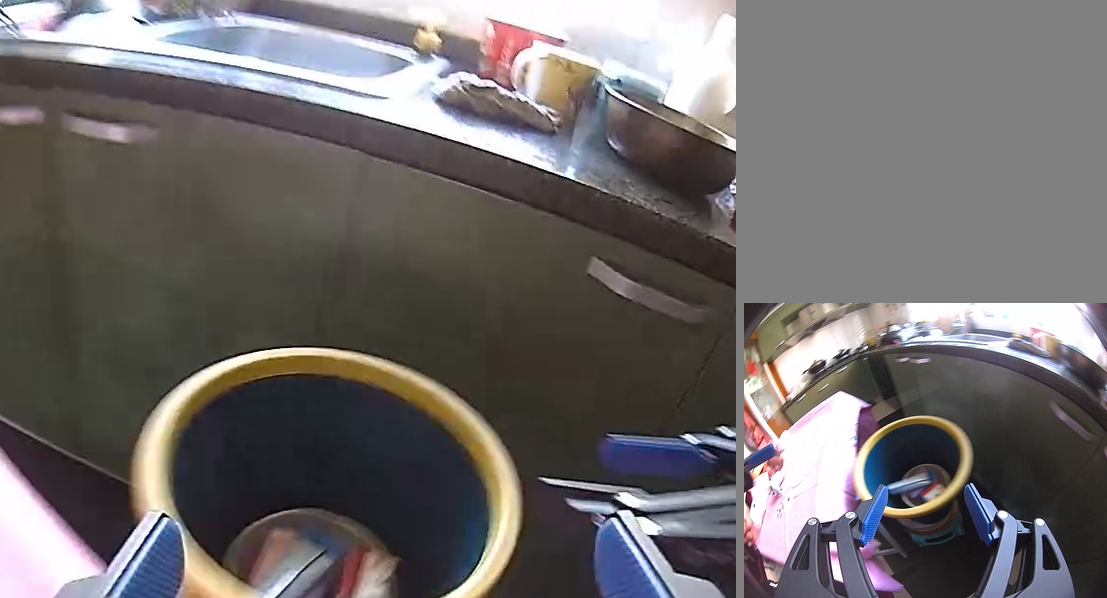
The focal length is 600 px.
Seen from the camera, the point at <61, 412> lies at a depth of ninety-two centimetres.
In this photo, of the point at <315, 305> and the point at <397, 470>, the one closer to the camera is the point at <397, 470>.
As the crow flies, the point at <713, 398> to the point at <315, 305> is forty-six centimetres.
The estimated distance from the point at <61, 412> to the point at <172, 459> is seventy-two centimetres.
Judging by eye, the point at <166, 411> is thirty-six centimetres from the camera.
In the real scene, the point at <593, 77> and the point at <166, 411> are separated by sixty-seven centimetres, point to point.
The camera is separated from the point at <713, 398> by fifty-seven centimetres.
